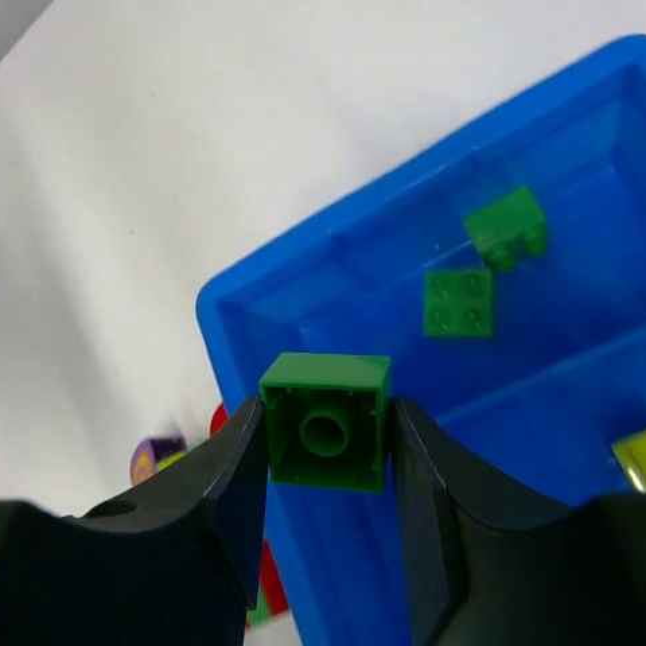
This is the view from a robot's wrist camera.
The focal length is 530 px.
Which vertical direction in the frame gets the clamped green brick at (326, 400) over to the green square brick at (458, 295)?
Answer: Up
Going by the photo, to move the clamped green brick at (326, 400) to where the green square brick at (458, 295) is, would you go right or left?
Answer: Right
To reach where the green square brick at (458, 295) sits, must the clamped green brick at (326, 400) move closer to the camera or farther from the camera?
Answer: Farther
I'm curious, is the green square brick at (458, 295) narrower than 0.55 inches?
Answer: No
